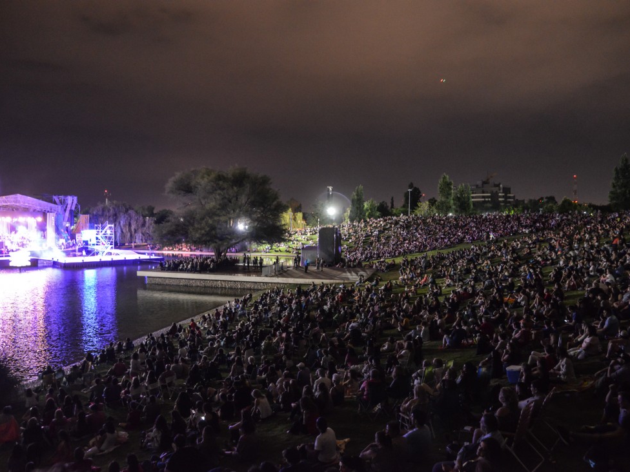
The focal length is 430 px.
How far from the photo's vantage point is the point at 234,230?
49.2 meters

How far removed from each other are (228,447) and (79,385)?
27.8 ft

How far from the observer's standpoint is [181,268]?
143ft

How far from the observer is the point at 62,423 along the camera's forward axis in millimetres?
8453

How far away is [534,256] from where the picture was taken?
84.2ft

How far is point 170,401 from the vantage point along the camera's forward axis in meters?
11.1

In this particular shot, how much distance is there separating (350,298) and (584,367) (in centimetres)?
1374

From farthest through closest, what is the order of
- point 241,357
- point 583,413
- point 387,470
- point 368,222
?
point 368,222, point 241,357, point 583,413, point 387,470

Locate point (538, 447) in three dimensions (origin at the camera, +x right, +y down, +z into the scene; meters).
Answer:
(3.18, 3.03, 6.07)

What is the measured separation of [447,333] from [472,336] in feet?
2.24

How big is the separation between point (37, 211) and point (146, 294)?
51.2 metres

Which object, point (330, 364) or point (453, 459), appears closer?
point (453, 459)

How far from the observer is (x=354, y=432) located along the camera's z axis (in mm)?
7478

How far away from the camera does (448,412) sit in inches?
269

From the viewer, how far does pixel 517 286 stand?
1838cm

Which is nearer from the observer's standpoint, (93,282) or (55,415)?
(55,415)

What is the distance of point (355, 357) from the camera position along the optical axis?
11140 millimetres

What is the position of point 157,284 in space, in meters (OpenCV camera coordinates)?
(-15.52, 4.76, 42.59)

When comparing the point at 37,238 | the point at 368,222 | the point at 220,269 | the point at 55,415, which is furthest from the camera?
the point at 37,238

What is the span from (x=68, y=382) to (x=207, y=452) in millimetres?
9263

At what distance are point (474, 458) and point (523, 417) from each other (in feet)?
4.00

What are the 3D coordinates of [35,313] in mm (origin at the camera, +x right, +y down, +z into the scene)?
(-18815, 5248, 29206)

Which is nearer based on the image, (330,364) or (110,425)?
(110,425)
